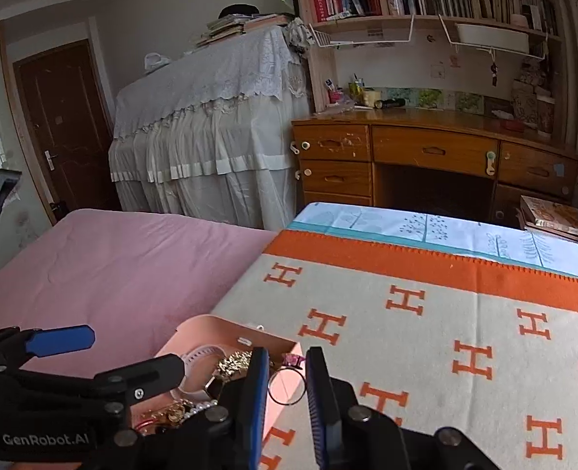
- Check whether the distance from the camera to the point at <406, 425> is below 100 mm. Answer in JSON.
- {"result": false}
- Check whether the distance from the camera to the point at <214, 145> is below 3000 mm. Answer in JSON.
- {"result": true}
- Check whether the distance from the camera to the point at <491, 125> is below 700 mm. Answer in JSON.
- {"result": false}
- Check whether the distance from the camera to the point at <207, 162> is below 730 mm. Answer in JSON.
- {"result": false}
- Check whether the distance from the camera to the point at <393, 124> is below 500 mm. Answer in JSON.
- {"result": false}
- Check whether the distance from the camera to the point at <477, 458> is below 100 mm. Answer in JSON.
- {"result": true}
